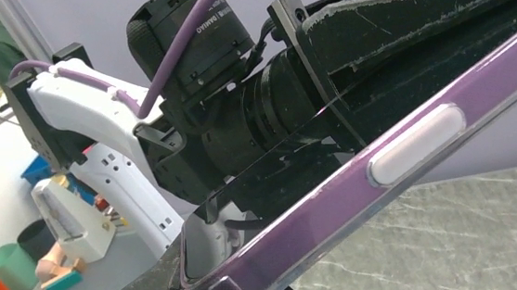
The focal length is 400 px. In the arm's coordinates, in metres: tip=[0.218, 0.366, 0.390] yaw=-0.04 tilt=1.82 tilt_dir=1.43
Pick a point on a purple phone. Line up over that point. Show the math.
Purple phone: pixel (355, 185)
Spot straight below the gripper: below the picture
Offset right in the picture ≈ 0.049 m
Offset up in the picture ≈ -0.049 m, after correcting for the viewing angle (in raw pixels, the point is above the landing spot)
Picture right, in the arm's axes = (cos(yaw), sin(yaw)) = (cos(-0.04), sin(-0.04)) = (0.999, -0.040)
Picture up, in the arm's axes = (-sin(yaw), cos(yaw)) = (0.040, 0.999)
Move = offset right × picture right + offset up × picture up = 0.049 × (0.999, -0.040) + (-0.049) × (0.040, 0.999) = (0.047, -0.051) m
New position = tip + move = (0.218, 0.366) + (0.047, -0.051) = (0.265, 0.315) m
Distance to move = √(0.047² + (-0.051)²) = 0.069 m
Lined up already (within 0.02 m)? 0.069 ≥ 0.02, so no
